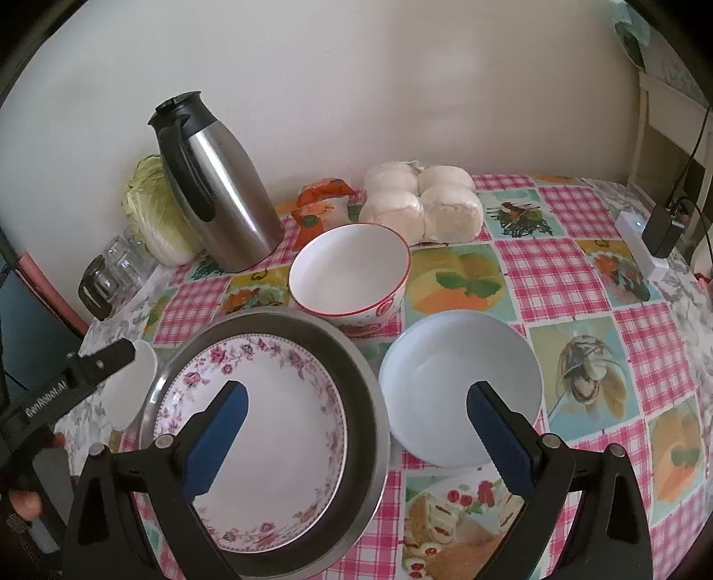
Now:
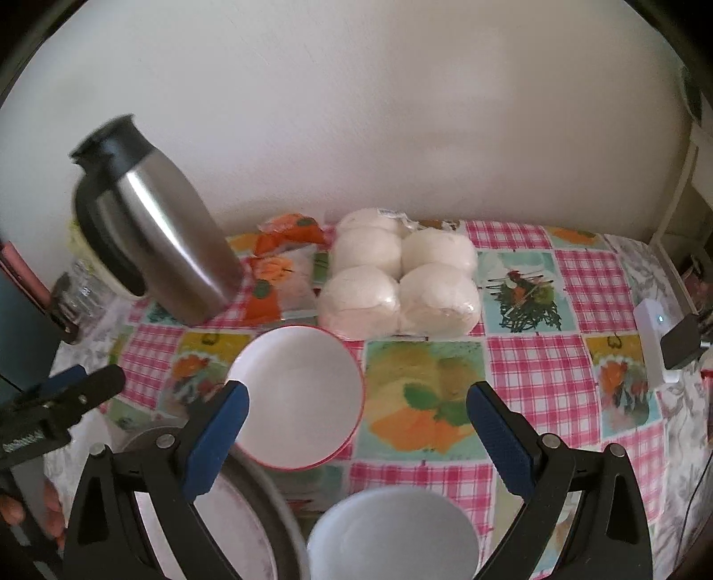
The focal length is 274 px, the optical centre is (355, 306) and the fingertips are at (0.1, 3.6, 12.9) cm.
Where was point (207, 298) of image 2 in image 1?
[254, 245]
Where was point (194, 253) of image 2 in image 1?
[248, 203]
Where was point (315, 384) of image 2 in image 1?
[366, 269]
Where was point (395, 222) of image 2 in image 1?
[409, 166]
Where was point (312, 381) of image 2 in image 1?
[364, 268]
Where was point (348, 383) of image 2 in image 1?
[395, 252]
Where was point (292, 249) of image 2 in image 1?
[329, 198]
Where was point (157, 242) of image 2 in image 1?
[219, 190]
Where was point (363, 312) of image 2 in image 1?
[397, 214]
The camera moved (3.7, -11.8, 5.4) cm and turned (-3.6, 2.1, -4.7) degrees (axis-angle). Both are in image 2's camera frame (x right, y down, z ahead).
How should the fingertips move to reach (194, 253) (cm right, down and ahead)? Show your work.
In image 1: (248, 203)
Lens distortion: too large to triangulate
Depth ≈ 26.6 cm
Right of the camera ≈ -18.1 cm
Down from the camera ≈ -6.0 cm
From the fingertips = (right, down, depth) - fingertips = (-18.1, -6.0, 26.6) - (0.1, 3.6, 12.9) = (-18.2, -9.6, 13.7) cm
Would the fingertips close on that exact spot? no
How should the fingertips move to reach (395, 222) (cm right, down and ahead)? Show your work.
In image 1: (409, 166)
Lens distortion: too large to triangulate
Depth ≈ 26.5 cm
Right of the camera ≈ 4.0 cm
Down from the camera ≈ -8.5 cm
From the fingertips = (right, down, depth) - fingertips = (4.0, -8.5, 26.5) - (0.1, 3.6, 12.9) = (3.9, -12.1, 13.6) cm
Would the fingertips close on that exact spot? no
